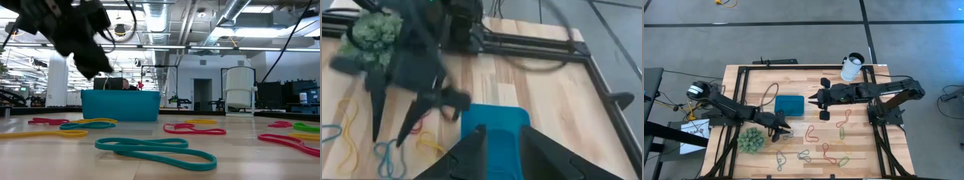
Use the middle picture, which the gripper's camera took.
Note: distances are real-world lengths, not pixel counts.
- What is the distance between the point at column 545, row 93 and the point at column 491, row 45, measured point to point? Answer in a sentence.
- A straight line from the point at column 545, row 93 to the point at column 491, row 45 would be 19.5 cm long.
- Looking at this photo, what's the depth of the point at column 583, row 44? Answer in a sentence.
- The point at column 583, row 44 appears at a camera distance of 71.5 cm.
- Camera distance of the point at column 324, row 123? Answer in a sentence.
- Judging by eye, the point at column 324, row 123 is 42.4 cm from the camera.
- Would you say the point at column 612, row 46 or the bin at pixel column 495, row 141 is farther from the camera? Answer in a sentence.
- Comparing the point at column 612, row 46 with the bin at pixel column 495, row 141, the object at greater depth is the point at column 612, row 46.
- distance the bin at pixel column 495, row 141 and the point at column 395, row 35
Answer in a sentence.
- The bin at pixel column 495, row 141 and the point at column 395, row 35 are 27.3 cm apart.
